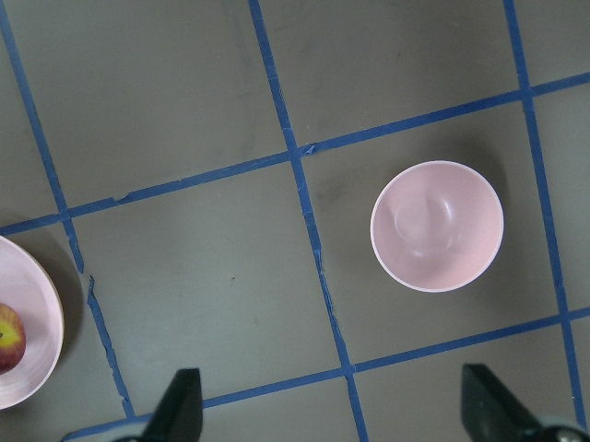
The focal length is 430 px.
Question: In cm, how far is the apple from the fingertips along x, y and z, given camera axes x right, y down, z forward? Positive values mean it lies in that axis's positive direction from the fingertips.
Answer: (-28.9, 5.8, 25.7)

